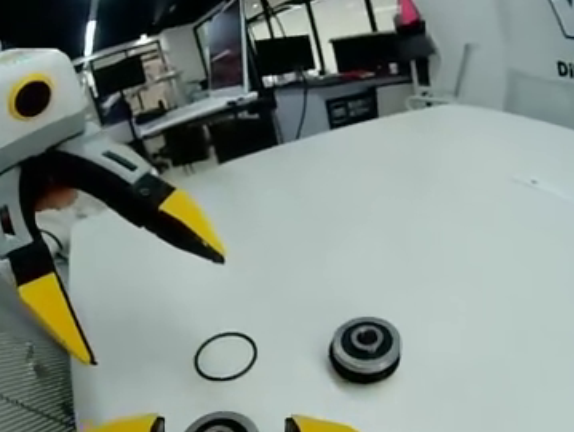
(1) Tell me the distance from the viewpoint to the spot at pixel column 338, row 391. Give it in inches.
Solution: 6.9 inches
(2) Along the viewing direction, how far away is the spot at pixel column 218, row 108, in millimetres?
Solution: 660 millimetres
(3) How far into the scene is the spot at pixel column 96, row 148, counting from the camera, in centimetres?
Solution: 18.1 centimetres
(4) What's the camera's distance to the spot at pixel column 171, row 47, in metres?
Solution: 4.629 metres
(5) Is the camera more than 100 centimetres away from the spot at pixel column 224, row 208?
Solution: No
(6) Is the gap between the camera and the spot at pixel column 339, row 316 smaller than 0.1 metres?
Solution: No
